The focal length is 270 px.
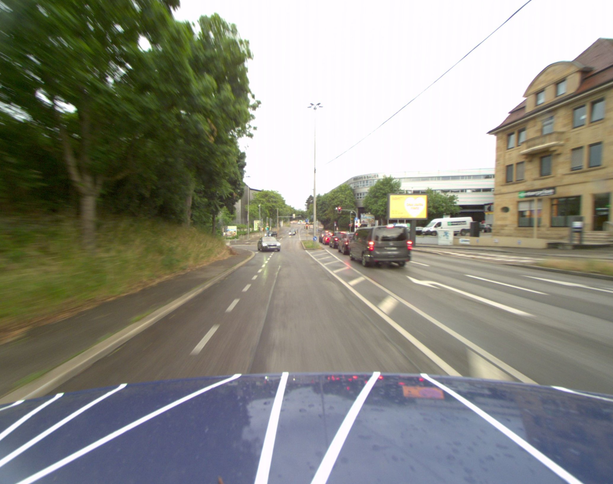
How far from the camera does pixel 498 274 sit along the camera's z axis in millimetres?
11370

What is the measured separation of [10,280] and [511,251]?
27.9 meters

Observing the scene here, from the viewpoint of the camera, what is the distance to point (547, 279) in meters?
10.3

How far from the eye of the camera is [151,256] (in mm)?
10768

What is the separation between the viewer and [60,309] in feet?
16.0

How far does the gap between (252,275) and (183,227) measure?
29.6ft

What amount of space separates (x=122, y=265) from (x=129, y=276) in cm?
82

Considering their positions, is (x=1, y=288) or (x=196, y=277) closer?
(x=1, y=288)

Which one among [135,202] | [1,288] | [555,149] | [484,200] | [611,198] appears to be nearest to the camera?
[1,288]

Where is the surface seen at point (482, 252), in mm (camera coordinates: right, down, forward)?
(13915, 826, 22922)

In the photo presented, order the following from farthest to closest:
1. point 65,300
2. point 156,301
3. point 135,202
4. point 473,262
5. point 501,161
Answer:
1. point 501,161
2. point 473,262
3. point 135,202
4. point 156,301
5. point 65,300

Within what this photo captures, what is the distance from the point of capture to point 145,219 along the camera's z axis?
13.6 metres

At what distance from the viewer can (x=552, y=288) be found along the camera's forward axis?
867cm

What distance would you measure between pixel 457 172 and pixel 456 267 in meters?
73.0

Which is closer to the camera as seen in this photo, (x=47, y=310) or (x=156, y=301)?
(x=47, y=310)

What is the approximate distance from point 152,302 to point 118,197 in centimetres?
813

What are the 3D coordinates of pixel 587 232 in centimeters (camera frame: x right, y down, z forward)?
(2047, -73, 2167)

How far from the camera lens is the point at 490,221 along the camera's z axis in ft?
168

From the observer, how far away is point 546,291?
26.6 ft

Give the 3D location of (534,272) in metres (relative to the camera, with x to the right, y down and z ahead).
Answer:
(8.98, 1.23, 11.57)

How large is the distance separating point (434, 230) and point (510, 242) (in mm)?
14779

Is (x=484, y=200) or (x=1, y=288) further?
(x=484, y=200)

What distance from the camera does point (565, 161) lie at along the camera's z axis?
2302 centimetres
